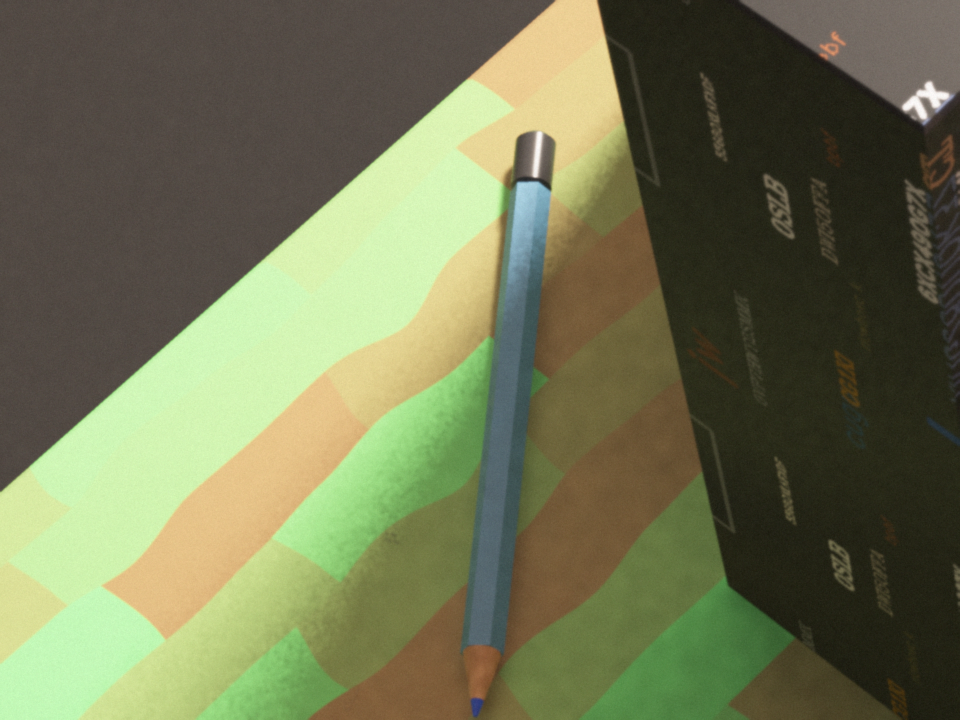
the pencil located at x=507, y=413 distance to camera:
0.737 metres
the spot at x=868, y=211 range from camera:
0.556 metres
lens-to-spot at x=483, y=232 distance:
0.768 metres
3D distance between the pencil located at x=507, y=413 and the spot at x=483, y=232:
0.046 metres
